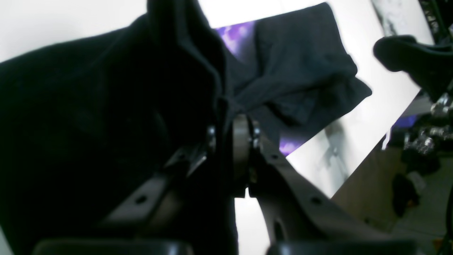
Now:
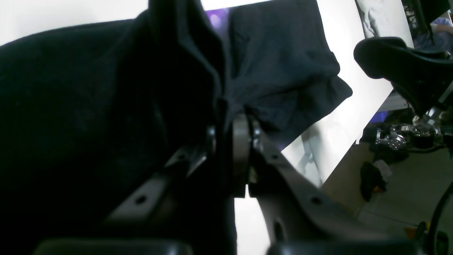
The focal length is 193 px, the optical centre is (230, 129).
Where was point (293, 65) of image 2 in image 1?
[312, 66]
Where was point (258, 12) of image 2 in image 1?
[280, 22]
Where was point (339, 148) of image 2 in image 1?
[364, 146]
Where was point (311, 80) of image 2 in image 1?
[330, 80]
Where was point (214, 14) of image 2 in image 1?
[242, 26]
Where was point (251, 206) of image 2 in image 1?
hidden
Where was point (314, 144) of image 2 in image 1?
[337, 139]
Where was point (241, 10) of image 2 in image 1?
[264, 22]
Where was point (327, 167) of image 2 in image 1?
[352, 162]
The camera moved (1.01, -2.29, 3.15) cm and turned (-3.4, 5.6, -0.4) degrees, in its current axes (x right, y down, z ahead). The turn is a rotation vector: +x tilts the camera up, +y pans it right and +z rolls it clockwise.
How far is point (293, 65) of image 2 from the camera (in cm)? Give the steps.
In image 1: (312, 66)
Lens distortion: small
Without the rotation = (312, 66) rotated by (3.4, -5.6, 0.4) degrees = (292, 56)
Shift in y = 56 - 65 = -9 px, too small to triangulate
Depth by eye ~ 25.7 cm
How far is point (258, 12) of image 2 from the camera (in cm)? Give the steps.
In image 1: (280, 22)
Lens distortion: small
Without the rotation = (280, 22) rotated by (3.4, -5.6, 0.4) degrees = (262, 9)
Shift in x = 262 - 258 = 4 px, too small to triangulate
Depth by eye ~ 23.3 cm
